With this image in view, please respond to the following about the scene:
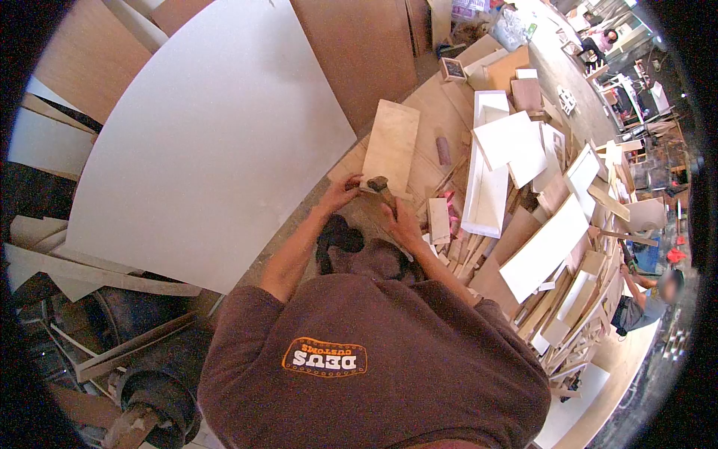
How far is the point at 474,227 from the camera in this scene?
61.3cm

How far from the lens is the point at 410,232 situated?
21.43 inches

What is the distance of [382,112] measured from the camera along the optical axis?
717 mm

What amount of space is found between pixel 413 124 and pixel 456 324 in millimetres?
634

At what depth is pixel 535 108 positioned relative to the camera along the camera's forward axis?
774mm

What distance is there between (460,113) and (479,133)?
0.560ft

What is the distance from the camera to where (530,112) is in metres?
0.771

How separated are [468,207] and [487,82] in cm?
57.1

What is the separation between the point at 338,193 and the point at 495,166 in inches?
20.12

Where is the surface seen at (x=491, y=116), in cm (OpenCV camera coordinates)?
(51.9, -38.3, 71.1)

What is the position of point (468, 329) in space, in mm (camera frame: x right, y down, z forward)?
(191, 194, 323)

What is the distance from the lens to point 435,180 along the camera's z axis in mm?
743

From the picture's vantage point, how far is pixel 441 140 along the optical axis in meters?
0.746

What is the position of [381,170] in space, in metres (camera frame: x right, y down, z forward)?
(0.079, -0.145, 0.711)

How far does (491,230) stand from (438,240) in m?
0.179

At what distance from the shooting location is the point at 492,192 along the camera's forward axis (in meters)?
0.651

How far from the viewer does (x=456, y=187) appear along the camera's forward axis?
2.463 feet
